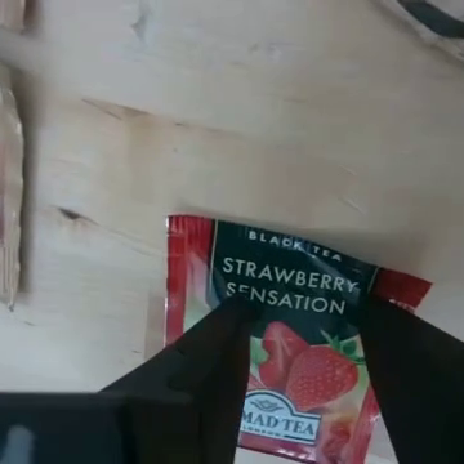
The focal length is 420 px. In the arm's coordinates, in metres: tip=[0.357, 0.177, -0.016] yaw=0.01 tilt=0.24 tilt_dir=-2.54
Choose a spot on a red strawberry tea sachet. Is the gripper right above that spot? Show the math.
Red strawberry tea sachet: at (285, 340)
Where the gripper would land: (307, 306)
Offset right in the image ≈ -0.004 m
Offset up in the image ≈ -0.004 m
Image right, in the arm's axes = (cos(yaw), sin(yaw)) = (cos(0.01), sin(0.01)) = (1.000, 0.010)
Image up, in the arm's axes = (-sin(yaw), cos(yaw)) = (-0.010, 1.000)
Move = offset right × image right + offset up × image up = -0.004 × (1.000, 0.010) + (-0.004) × (-0.010, 1.000) = (-0.004, -0.004) m
New position = tip + move = (0.357, 0.177) + (-0.004, -0.004) = (0.353, 0.173) m
Distance to move = √((-0.004)² + (-0.004)²) = 0.006 m
Lined up (within 0.02 m)? 0.006 < 0.02, so yes
